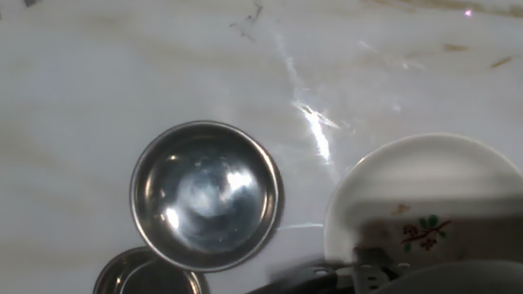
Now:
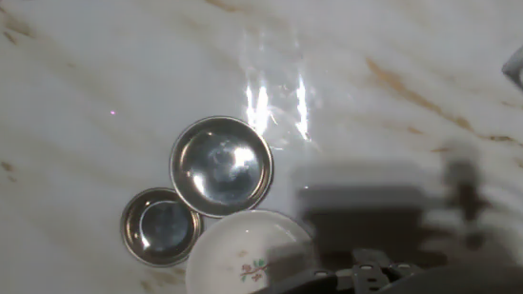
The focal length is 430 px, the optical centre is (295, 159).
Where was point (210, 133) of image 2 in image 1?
[173, 156]
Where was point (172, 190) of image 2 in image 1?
[148, 248]
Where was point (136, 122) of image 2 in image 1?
[76, 173]
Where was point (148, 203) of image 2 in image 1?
[122, 277]
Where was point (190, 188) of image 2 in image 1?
[169, 239]
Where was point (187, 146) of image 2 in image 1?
[149, 180]
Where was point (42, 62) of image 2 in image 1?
out of view
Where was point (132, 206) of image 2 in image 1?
[102, 289]
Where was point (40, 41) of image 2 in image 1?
out of view
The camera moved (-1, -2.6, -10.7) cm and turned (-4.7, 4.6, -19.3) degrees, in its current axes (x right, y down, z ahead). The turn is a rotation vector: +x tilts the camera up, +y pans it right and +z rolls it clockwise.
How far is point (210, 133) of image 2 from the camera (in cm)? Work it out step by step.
In image 1: (173, 156)
Lens distortion: small
Corrected for the turn = (173, 156) rotated by (4.7, -4.6, 19.3) degrees = (148, 73)
Parallax in x = 148 - 210 = -62 px
Pixels from centre = 148 - 295 = -147 px
Depth = (focal length × move right - pixels from centre × move ahead) / parallax = (430 × (-1) - (-147) × (-10.7)) / (-62) = (-430 - 1572.9) / (-62) = -2002.9 / (-62) = 32.3 cm
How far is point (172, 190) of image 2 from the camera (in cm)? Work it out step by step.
In image 1: (148, 248)
Lens distortion: small
Corrected for the turn = (148, 248) rotated by (4.7, -4.6, 19.3) degrees = (94, 154)
Parallax in x = 94 - 172 = -78 px
Pixels from centre = 94 - 295 = -201 px
Depth = (focal length × move right - pixels from centre × move ahead) / parallax = (430 × (-1) - (-201) × (-10.7)) / (-78) = (-430 - 2150.7) / (-78) = -2580.7 / (-78) = 33.1 cm
